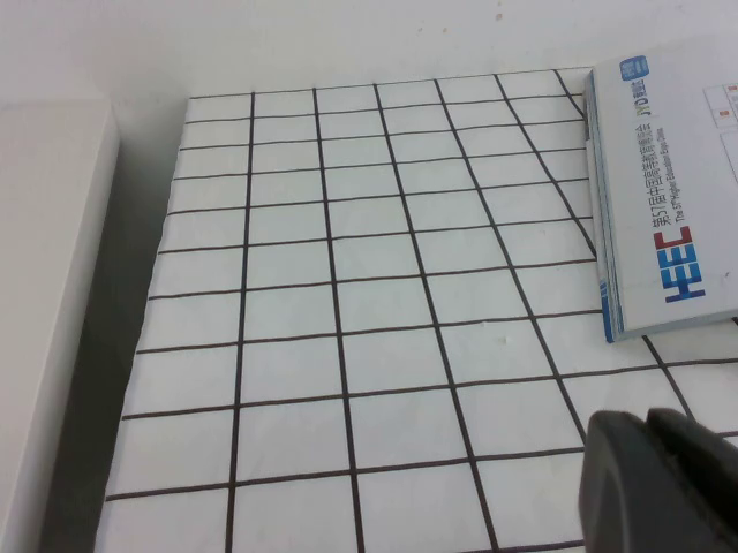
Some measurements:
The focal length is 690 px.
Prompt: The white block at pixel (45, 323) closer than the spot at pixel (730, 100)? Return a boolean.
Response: true

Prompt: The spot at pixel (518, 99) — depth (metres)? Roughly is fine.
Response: roughly 0.59 metres

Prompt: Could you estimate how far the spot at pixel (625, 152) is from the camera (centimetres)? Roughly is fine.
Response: roughly 48 centimetres

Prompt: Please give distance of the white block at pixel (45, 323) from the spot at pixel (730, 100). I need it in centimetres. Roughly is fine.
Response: roughly 45 centimetres

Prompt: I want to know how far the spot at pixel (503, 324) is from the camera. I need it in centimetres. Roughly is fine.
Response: roughly 38 centimetres

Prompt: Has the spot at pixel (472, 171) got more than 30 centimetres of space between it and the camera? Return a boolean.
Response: true

